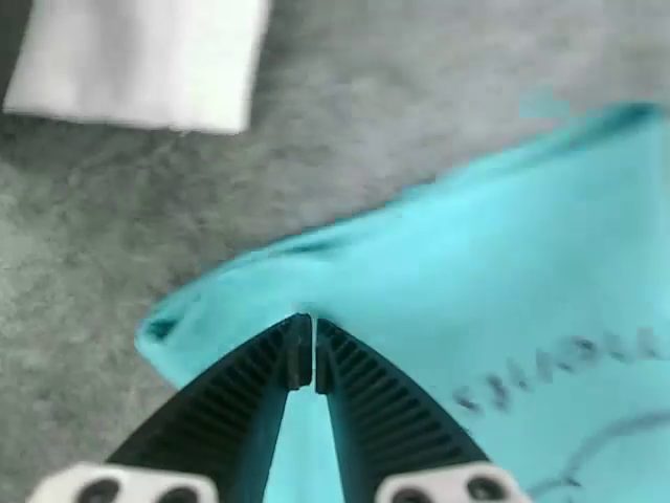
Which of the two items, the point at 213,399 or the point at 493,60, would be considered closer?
the point at 213,399

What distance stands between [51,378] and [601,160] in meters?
0.186

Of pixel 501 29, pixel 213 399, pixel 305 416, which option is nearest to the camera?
pixel 213 399

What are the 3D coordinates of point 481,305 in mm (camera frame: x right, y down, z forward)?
(40, 16, 137)

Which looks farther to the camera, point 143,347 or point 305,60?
point 143,347

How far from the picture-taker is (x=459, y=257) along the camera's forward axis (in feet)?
0.435

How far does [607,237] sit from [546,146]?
0.103ft

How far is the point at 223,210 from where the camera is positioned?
14.0 centimetres

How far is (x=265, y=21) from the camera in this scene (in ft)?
0.392

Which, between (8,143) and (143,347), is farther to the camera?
(143,347)

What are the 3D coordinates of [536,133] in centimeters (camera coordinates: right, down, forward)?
(5.3, -3.3, 13.1)

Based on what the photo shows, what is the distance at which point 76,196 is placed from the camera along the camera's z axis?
0.138m

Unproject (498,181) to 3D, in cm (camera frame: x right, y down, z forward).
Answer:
(4.2, -1.9, 12.8)

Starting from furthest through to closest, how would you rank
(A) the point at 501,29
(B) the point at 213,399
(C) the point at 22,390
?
(C) the point at 22,390 → (A) the point at 501,29 → (B) the point at 213,399

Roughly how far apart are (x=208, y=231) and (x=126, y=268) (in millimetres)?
30

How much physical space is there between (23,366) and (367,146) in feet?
0.452

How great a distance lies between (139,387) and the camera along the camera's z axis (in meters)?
0.165

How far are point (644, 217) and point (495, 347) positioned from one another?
2.16 inches

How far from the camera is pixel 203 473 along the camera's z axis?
7.9 cm

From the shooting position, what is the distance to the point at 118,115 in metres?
0.128

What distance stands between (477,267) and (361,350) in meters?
0.042

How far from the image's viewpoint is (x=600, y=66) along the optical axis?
12.5 centimetres

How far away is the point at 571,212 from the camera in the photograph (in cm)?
13.0
